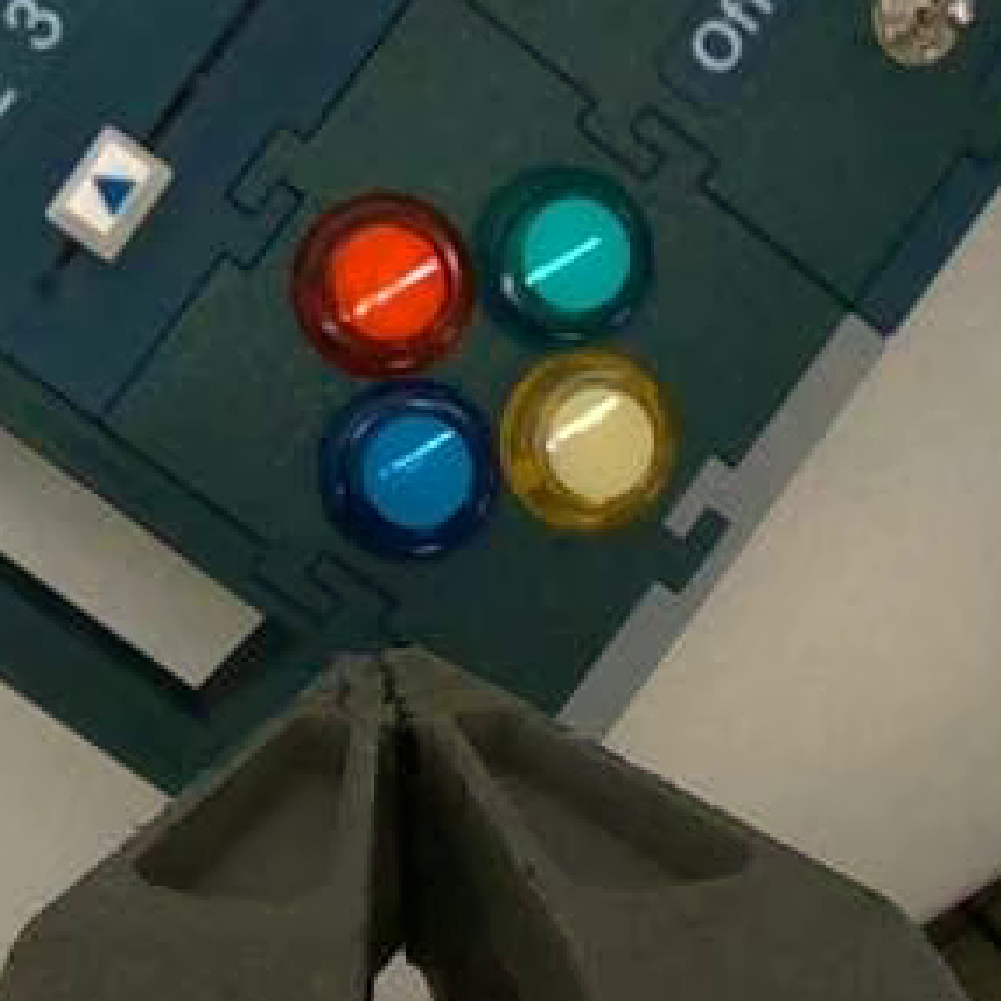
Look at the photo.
### Before the grasp: does the coloured round button located at (383, 285) fit within a 70 millimetres grip aperture? (Y/N)
Y

### Depth to the small white blocky bottom slider located at (110, 197), please. Give it in mm. A rough figure will do.
about 260 millimetres

